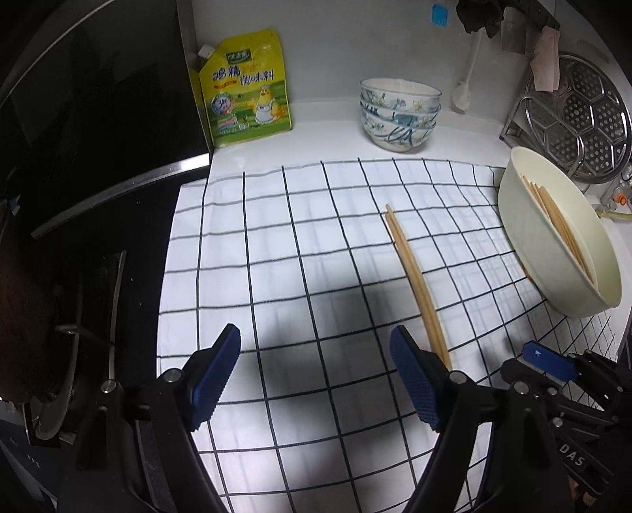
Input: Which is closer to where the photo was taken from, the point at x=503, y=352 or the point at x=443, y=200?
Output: The point at x=503, y=352.
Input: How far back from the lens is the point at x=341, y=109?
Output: Approximately 354 millimetres.
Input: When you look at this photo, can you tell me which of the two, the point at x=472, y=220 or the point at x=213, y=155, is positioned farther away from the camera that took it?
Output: The point at x=213, y=155.
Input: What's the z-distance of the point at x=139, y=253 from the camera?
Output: Approximately 223 millimetres.
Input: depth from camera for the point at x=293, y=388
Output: Approximately 163 millimetres.
